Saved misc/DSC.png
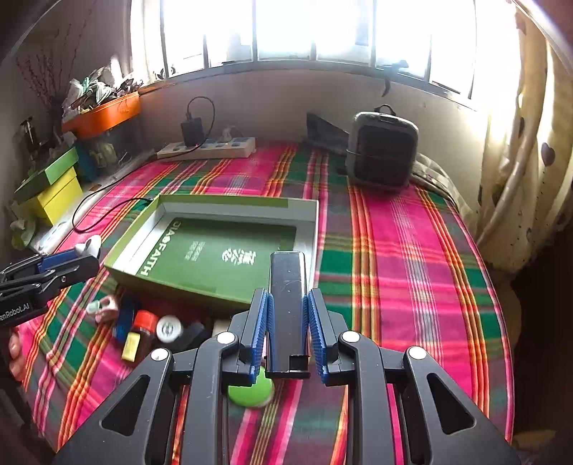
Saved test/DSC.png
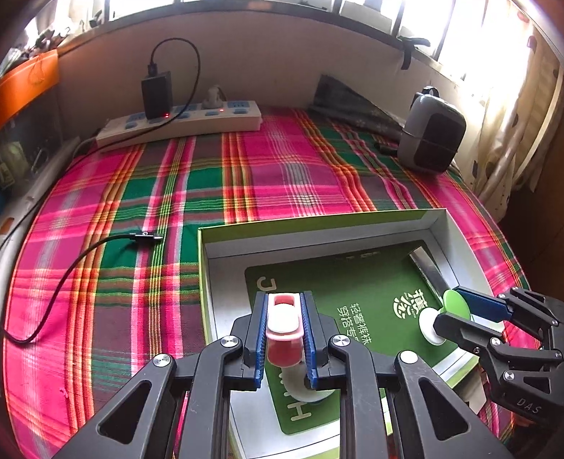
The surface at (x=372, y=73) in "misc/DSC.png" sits 365 mm from the camera.
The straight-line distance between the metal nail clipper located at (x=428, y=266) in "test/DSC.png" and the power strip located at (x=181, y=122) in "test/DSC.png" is 341 mm.
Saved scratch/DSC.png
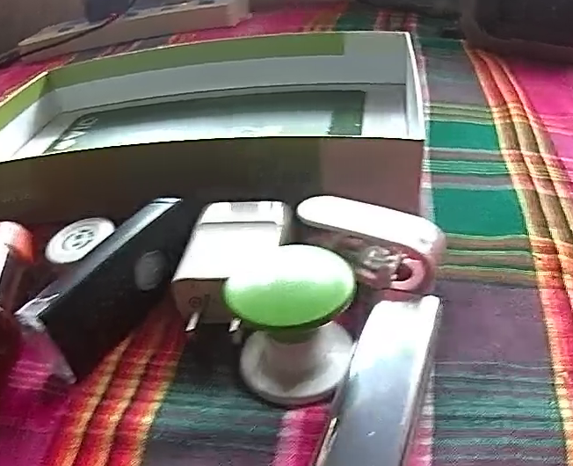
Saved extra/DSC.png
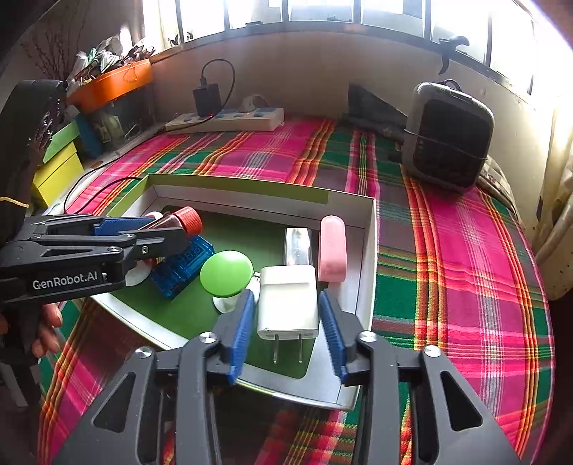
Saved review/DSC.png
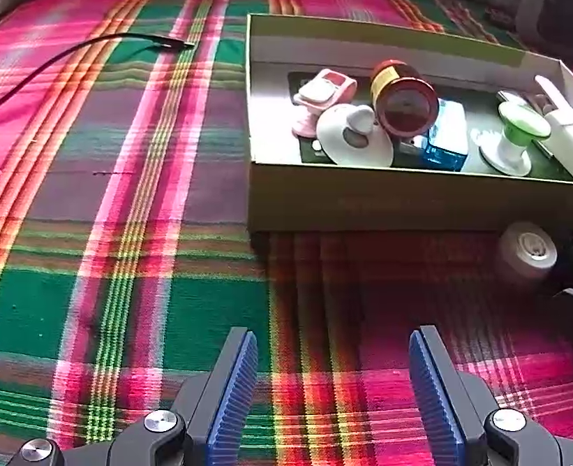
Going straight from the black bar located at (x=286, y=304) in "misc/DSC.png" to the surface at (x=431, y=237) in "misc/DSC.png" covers 269 mm.
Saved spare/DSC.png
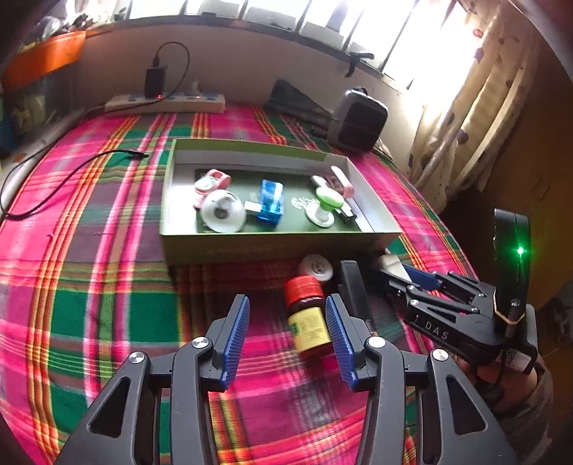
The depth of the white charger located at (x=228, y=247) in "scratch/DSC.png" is 173 mm.
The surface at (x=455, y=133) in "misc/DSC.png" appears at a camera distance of 389 mm.
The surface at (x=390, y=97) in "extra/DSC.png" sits 324 mm from the camera.
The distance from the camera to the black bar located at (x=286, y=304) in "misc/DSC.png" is 119 mm.
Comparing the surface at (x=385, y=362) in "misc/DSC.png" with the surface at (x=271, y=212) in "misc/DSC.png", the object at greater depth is the surface at (x=271, y=212) in "misc/DSC.png".
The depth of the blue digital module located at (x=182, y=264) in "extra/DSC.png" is 154 mm.
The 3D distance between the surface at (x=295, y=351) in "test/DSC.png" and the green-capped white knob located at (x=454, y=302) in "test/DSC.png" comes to 122 mm.
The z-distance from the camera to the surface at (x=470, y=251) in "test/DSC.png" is 164 mm.
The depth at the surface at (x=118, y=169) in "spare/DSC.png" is 196 mm.
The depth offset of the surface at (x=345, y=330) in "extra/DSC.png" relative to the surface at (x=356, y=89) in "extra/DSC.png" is -246 mm.
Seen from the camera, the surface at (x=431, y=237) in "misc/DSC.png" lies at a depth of 275 mm.
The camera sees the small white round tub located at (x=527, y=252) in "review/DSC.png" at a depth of 159 mm.
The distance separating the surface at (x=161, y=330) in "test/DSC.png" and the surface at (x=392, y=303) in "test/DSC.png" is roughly 173 mm.
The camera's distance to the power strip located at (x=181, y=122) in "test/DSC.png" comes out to 259 mm.
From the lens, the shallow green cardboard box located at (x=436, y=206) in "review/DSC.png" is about 171 mm away.
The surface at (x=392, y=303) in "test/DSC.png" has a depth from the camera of 156 mm.
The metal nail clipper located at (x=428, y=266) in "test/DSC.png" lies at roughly 173 mm from the camera.
